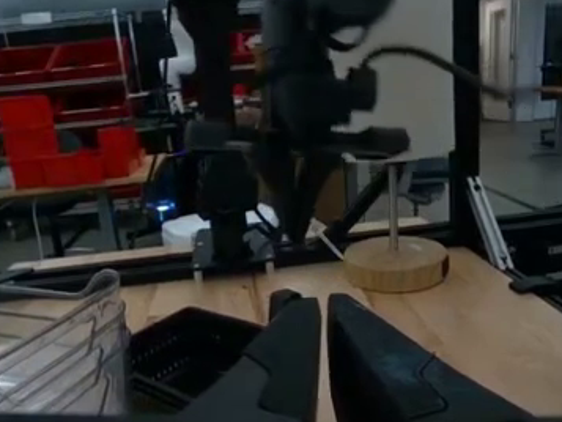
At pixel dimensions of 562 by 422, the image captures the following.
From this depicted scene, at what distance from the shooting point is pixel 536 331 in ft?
1.806

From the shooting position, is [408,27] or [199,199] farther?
[199,199]

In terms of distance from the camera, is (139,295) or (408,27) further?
(139,295)

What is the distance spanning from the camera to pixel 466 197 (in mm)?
812

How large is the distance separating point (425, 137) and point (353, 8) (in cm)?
31.7

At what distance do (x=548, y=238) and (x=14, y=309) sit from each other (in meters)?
0.837

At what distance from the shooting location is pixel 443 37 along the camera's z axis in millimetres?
607

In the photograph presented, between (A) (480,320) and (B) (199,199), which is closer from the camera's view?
(A) (480,320)

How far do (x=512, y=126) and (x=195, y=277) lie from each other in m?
5.213

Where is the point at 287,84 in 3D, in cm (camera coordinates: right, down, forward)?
(0.5, -9.3, 38.1)

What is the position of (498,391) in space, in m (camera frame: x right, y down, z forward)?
(0.196, 0.163, 0.450)

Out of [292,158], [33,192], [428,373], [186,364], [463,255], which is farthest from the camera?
[33,192]

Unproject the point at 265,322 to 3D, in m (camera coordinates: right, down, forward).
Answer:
(-0.019, 0.138, 0.628)

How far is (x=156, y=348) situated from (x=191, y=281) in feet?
0.817

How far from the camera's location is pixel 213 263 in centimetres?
79.0

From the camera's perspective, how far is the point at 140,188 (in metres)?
2.408

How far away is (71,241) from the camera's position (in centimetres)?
328.4

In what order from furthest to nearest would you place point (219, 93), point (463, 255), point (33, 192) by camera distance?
point (33, 192), point (463, 255), point (219, 93)

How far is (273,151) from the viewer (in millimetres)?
405

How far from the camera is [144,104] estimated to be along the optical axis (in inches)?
144.83

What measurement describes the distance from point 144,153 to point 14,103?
2.376ft

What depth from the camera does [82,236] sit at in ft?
10.884

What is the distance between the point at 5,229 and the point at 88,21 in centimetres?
224.7
